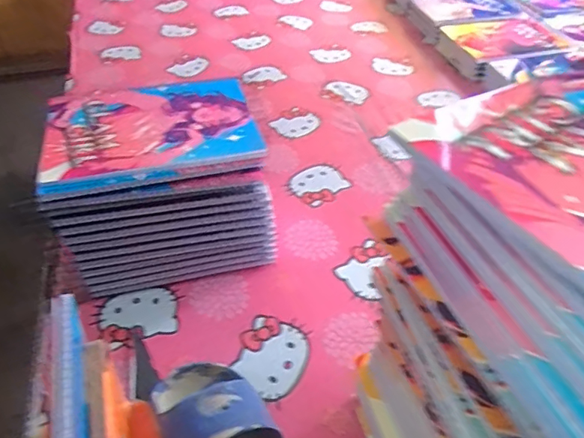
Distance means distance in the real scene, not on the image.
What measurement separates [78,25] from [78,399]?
0.949 metres

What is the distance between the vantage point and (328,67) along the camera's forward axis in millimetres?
938

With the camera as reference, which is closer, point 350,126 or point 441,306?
point 441,306

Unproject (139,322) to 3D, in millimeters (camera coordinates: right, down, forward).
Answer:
(-155, 106, 508)

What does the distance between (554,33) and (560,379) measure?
1.001 m

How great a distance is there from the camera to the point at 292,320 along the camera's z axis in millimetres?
516

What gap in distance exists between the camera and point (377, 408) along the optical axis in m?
0.390

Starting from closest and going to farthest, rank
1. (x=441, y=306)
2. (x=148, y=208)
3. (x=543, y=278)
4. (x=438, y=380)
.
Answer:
1. (x=543, y=278)
2. (x=441, y=306)
3. (x=438, y=380)
4. (x=148, y=208)

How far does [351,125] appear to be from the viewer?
77.4 centimetres

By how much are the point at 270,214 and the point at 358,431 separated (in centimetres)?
21.6

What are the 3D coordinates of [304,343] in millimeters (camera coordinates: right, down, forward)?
(13, 123, 494)

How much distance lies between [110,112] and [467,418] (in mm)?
425

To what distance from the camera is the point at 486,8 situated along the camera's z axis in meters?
1.039

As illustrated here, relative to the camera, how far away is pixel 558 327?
0.181m

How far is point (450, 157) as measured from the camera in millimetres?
219

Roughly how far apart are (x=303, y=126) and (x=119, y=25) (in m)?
0.580

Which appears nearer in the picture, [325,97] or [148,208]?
[148,208]

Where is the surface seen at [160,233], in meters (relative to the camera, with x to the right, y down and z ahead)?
(-0.129, 0.014, 0.488)

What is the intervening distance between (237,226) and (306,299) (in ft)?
0.366

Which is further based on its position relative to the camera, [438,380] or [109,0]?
[109,0]

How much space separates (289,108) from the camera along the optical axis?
32.42 inches

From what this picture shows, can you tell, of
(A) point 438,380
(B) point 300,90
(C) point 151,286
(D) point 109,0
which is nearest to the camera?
(A) point 438,380

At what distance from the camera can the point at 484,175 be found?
208mm
